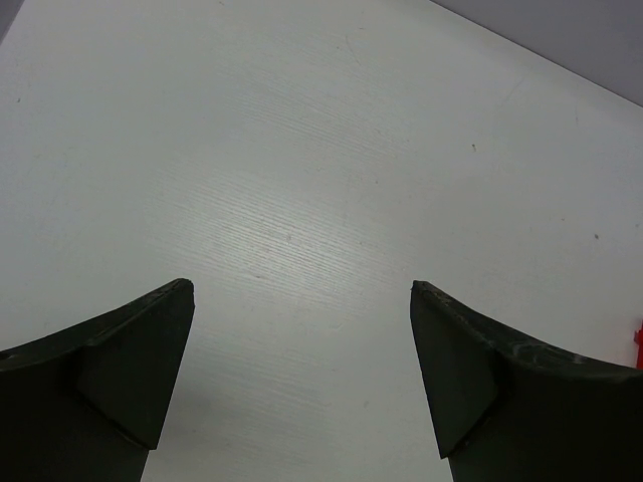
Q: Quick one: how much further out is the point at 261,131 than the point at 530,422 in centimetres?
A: approximately 35.8 centimetres
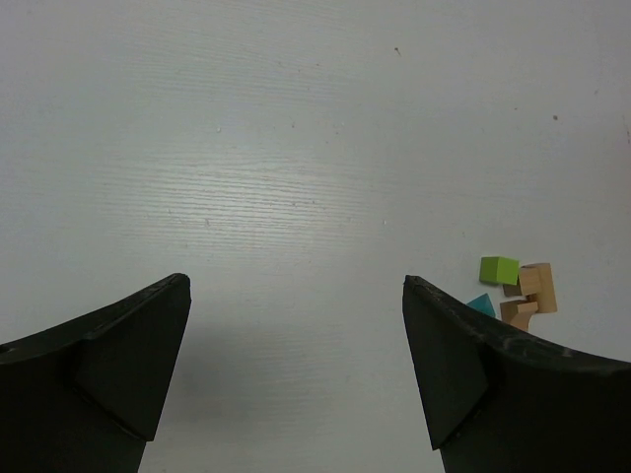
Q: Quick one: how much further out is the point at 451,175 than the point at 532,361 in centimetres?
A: approximately 33.4 centimetres
